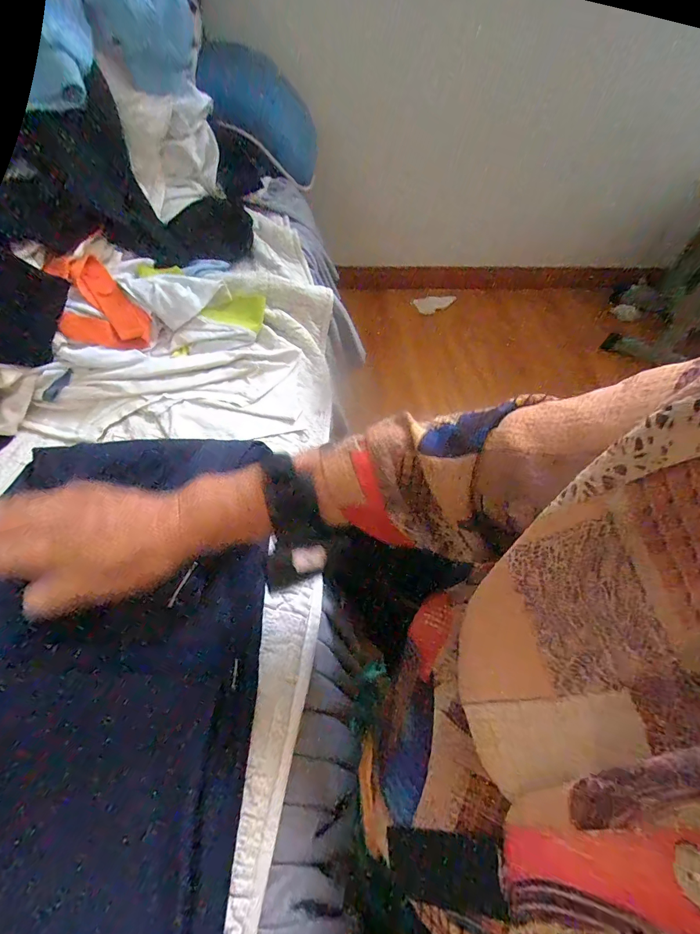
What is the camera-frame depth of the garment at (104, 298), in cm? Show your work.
Edges: (54, 258), (137, 349)
True span across the line of sight: about 15.9 cm
Span in the image = sqrt((137 - 54)^2 + (349 - 258)^2) = 123 px
Focal length: about 390 px
Distance = focal length * true span / span in the image = 390 * 15.9 / 123 = 50.4 cm
